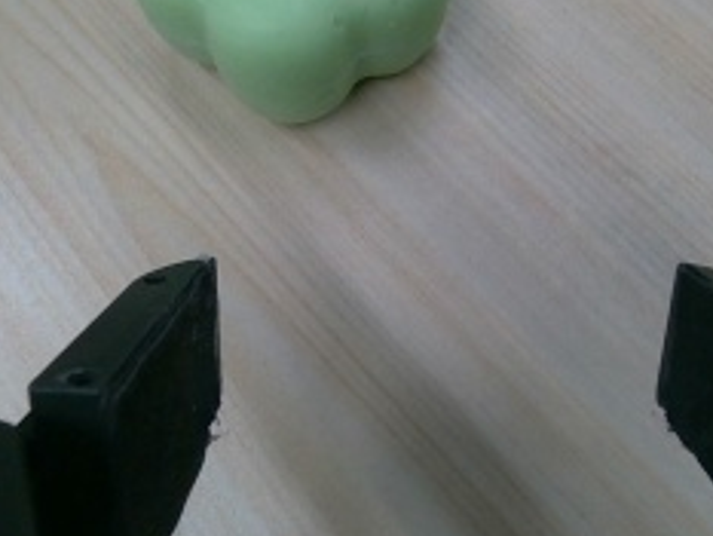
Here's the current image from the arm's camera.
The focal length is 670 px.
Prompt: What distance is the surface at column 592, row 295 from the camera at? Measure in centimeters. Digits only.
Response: 14.2

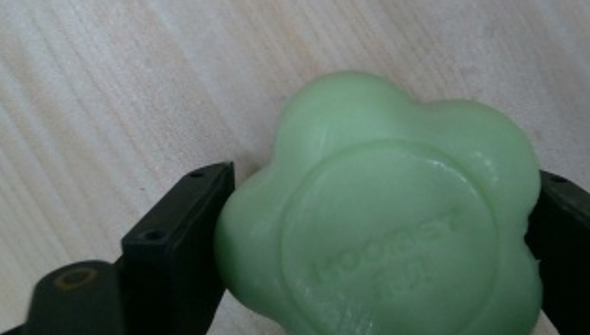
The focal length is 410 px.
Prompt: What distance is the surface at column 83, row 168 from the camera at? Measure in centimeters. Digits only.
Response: 11.2

